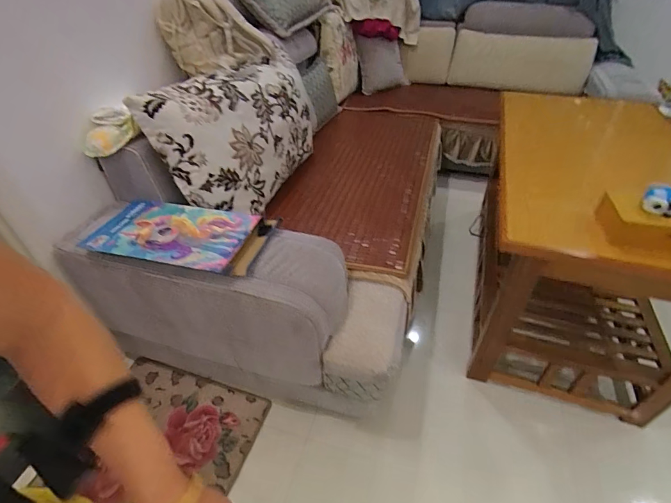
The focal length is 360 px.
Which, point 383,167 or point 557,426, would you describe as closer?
point 557,426

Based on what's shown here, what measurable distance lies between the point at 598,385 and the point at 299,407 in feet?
3.32

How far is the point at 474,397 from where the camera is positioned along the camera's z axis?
1.31 metres

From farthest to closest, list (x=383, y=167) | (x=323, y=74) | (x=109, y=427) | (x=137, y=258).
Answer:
(x=323, y=74) → (x=383, y=167) → (x=137, y=258) → (x=109, y=427)

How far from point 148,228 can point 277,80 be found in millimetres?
827

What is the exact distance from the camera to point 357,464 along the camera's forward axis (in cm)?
117.4

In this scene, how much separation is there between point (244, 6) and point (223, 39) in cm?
51.4

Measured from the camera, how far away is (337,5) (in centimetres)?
226.1

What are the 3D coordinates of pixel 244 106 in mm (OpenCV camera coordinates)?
(-331, -526, 1305)

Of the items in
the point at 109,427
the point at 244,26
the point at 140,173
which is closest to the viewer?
the point at 109,427

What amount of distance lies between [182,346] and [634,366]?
145.1 cm

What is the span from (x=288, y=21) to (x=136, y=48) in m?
0.84

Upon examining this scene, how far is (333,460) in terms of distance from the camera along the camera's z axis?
3.901 ft

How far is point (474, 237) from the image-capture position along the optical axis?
2.06 m

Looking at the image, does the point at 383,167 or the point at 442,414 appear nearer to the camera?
the point at 442,414

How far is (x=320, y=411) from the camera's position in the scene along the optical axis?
4.174 feet

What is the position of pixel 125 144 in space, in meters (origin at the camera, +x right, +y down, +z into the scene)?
(-0.659, -0.337, 1.131)

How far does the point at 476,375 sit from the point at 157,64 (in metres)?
1.70

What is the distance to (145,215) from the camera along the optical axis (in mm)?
1133

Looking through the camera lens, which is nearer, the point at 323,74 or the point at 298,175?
the point at 298,175

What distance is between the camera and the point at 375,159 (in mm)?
2000

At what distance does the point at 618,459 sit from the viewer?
1.28 meters

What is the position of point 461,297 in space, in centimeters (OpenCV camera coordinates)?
(72.9, 26.5, 208.4)
